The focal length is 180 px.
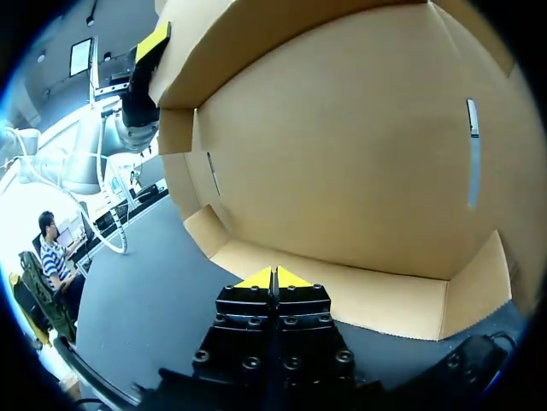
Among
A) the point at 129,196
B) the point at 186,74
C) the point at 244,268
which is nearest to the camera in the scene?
the point at 186,74

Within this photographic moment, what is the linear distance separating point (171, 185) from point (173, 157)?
3.4 cm

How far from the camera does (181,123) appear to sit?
141 millimetres

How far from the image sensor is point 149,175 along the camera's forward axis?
2317mm

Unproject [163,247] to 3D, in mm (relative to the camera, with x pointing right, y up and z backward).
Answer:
(-160, -59, -218)

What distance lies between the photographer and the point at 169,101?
0.359 feet

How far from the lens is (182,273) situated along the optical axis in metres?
0.15

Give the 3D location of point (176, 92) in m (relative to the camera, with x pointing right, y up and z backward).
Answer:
(-0.073, 0.083, -0.098)

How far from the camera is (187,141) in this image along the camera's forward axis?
0.15 m

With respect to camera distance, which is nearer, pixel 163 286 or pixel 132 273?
pixel 163 286

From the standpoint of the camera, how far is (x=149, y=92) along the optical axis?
118 mm

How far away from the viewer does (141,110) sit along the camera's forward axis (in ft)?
0.51

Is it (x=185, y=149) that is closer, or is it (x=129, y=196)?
(x=185, y=149)

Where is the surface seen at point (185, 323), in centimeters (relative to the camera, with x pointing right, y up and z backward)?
(-6.3, -8.2, -9.5)

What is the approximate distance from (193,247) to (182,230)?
7.3 cm

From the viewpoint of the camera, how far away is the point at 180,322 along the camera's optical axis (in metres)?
0.10

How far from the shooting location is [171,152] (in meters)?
0.15

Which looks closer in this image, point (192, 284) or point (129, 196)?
point (192, 284)

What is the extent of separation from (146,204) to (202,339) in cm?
124.4

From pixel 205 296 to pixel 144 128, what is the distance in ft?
0.84

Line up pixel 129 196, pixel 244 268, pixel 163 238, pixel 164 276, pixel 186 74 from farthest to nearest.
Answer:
pixel 129 196
pixel 163 238
pixel 164 276
pixel 244 268
pixel 186 74

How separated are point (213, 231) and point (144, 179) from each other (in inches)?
113.31

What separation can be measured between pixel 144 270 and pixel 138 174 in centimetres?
260.5
